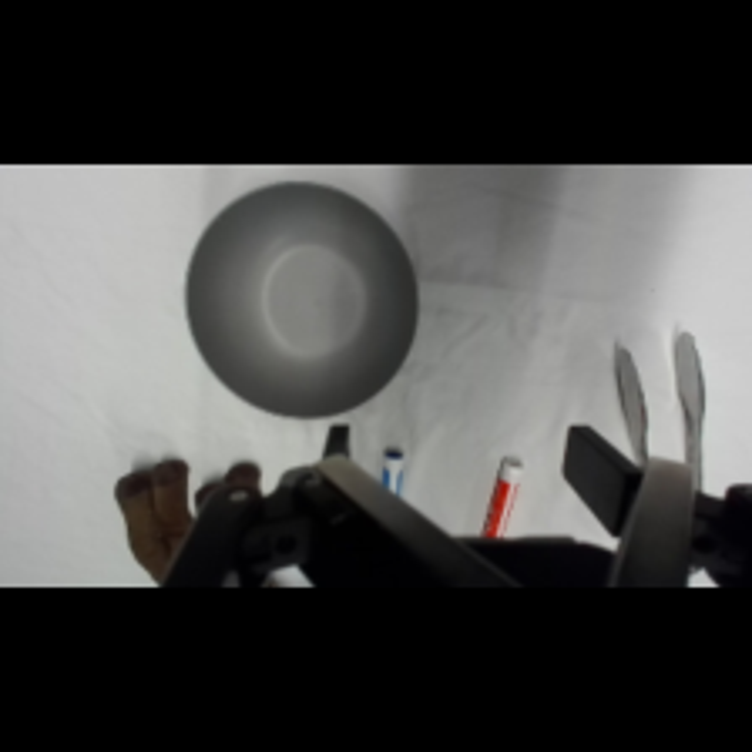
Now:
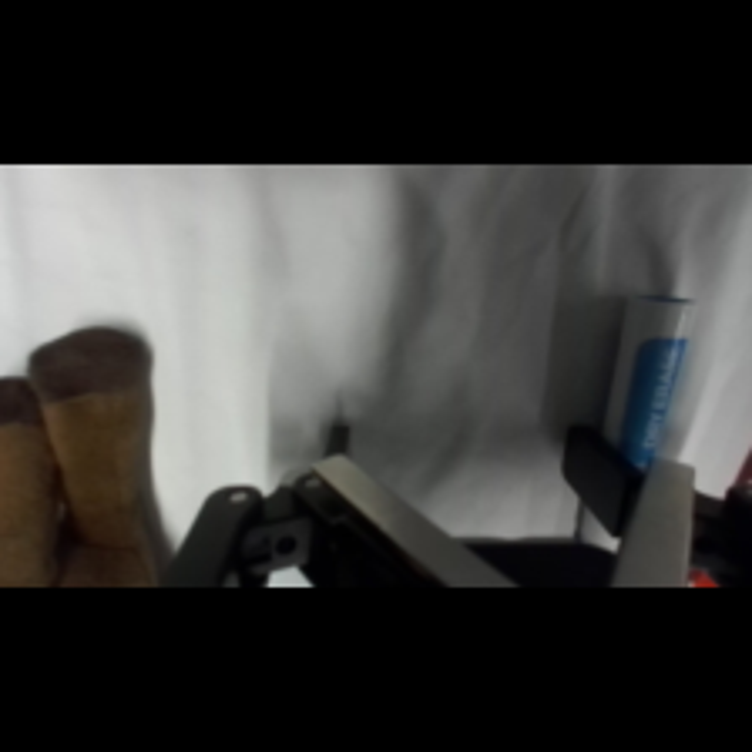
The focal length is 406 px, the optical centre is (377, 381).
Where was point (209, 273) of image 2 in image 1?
[285, 443]
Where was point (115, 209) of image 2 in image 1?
[254, 423]
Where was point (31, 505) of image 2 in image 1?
hidden
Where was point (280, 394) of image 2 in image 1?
hidden
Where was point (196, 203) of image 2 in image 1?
[282, 422]
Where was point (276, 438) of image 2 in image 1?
hidden
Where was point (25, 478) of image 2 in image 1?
hidden
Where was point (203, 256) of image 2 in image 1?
[283, 438]
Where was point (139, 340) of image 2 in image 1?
[257, 465]
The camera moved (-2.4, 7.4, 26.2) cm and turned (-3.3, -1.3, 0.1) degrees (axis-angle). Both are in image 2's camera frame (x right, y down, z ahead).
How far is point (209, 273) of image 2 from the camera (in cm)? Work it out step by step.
Same point in image 1: (285, 443)
Lens distortion: small
With the camera's turn undone = (285, 443) rotated by (3.3, 1.3, -0.1) degrees = (295, 419)
Parallax in y = 419 - 273 = 146 px
Pixels from centre = 419 - 381 = 38 px
Depth = (focal length * move down - pixels from centre * move ahead) / parallax = (406 * 7.4 - 38 * 26.2) / 146 = (3004.4 - 995.6) / 146 = 2008.8 / 146 = 13.8 cm
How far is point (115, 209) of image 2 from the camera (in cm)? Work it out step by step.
Same point in image 1: (254, 423)
Lens distortion: small
With the camera's turn undone = (254, 423) rotated by (3.3, 1.3, -0.1) degrees = (265, 399)
Parallax in y = 399 - 209 = 190 px
Pixels from centre = 399 - 381 = 18 px
Depth = (focal length * move down - pixels from centre * move ahead) / parallax = (406 * 7.4 - 18 * 26.2) / 190 = (3004.4 - 471.6) / 190 = 2532.8 / 190 = 13.3 cm
